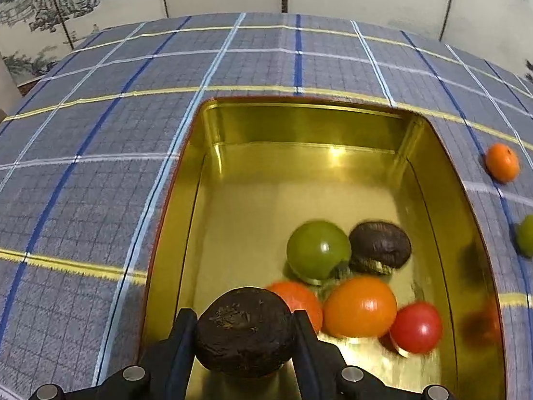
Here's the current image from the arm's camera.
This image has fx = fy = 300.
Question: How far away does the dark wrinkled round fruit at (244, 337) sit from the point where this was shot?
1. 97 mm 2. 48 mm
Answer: 1

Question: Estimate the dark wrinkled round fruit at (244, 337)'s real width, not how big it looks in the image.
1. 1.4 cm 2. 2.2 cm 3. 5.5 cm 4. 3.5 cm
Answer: 4

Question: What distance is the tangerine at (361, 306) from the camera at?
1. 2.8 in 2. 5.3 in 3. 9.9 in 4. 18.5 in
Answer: 2

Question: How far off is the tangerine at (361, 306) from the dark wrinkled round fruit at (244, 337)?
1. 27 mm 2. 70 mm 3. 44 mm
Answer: 2

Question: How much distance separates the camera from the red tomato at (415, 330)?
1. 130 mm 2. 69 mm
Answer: 1

